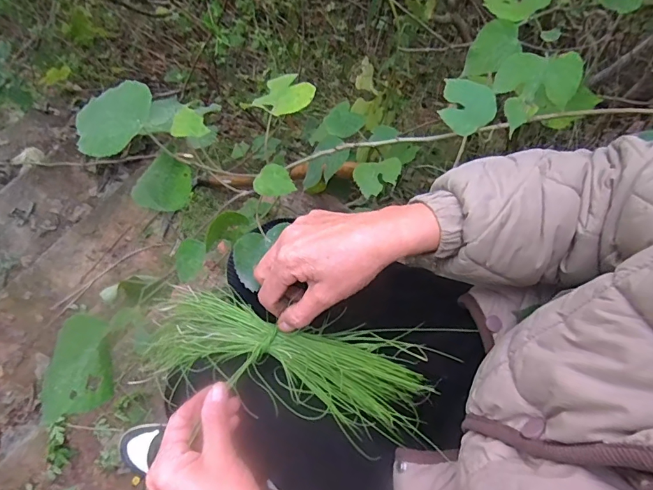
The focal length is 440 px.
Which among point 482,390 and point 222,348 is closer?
point 482,390

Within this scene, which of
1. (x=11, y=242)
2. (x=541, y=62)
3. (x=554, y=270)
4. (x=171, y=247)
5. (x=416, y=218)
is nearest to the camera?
(x=416, y=218)

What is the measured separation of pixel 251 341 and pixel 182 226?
77.6 cm

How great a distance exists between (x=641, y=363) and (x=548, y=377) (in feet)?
0.154

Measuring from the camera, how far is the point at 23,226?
49.31 inches

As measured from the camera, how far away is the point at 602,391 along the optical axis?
21.1 centimetres

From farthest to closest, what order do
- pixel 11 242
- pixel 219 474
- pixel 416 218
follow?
pixel 11 242 → pixel 416 218 → pixel 219 474

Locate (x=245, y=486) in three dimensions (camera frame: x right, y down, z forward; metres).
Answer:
(-0.053, 0.157, 0.284)

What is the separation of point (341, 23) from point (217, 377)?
70.6 cm

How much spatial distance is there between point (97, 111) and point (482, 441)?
0.392m

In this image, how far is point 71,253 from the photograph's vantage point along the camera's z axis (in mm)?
1044

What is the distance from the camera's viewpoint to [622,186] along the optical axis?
0.304 metres

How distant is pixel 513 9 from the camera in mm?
429

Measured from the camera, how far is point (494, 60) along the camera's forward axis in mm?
420

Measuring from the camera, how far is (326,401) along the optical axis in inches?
14.20

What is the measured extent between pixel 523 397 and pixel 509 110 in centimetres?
25.2

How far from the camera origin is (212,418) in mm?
313

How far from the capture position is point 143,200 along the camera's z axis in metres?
0.445

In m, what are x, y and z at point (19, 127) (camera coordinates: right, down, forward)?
(-1.085, -0.416, 1.545)

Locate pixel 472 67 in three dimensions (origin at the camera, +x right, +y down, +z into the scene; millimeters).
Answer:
(145, -176, 433)

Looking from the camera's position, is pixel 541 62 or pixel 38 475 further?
pixel 38 475

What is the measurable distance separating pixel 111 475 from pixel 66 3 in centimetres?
106.6

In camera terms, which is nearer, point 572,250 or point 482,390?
point 482,390
